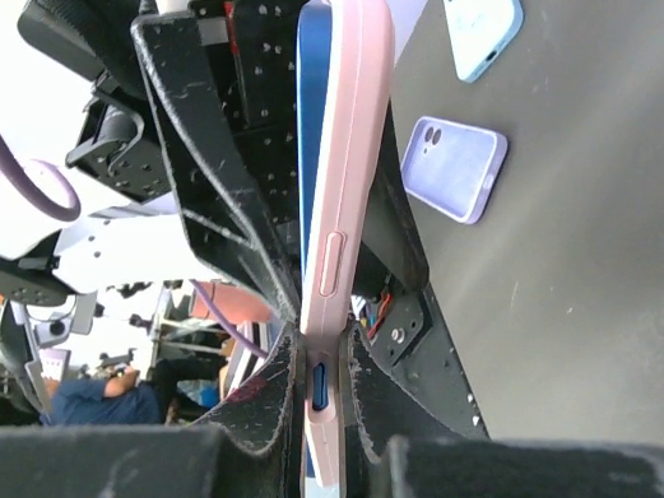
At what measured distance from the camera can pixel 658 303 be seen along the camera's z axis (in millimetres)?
248

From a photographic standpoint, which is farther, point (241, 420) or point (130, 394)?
point (130, 394)

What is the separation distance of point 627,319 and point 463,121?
0.25 metres

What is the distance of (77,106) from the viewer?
0.67 meters

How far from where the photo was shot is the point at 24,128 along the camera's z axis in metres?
0.70

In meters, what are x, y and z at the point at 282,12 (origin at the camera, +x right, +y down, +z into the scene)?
(-0.019, -0.090, 0.191)

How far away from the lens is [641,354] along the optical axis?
25.0cm

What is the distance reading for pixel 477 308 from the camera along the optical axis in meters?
0.38

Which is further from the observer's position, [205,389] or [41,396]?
[205,389]

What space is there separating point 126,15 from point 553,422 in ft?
1.04

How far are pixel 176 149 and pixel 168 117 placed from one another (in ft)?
0.04

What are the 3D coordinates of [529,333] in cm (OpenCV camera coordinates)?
(13.0, 5.5, 32.4)

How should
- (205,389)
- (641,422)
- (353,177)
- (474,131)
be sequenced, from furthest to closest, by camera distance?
(205,389) > (474,131) > (641,422) > (353,177)

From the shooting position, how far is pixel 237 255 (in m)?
0.21

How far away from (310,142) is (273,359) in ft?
0.16

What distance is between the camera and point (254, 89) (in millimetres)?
197

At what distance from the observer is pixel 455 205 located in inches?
16.87

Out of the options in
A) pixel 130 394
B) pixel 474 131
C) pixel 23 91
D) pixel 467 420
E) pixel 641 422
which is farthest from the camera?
pixel 130 394

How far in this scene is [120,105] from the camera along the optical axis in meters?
0.28

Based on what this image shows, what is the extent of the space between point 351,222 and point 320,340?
3.2 cm

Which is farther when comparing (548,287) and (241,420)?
(548,287)

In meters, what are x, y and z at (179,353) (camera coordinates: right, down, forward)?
(-0.959, 0.656, 3.126)

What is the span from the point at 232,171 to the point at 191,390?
3247 millimetres
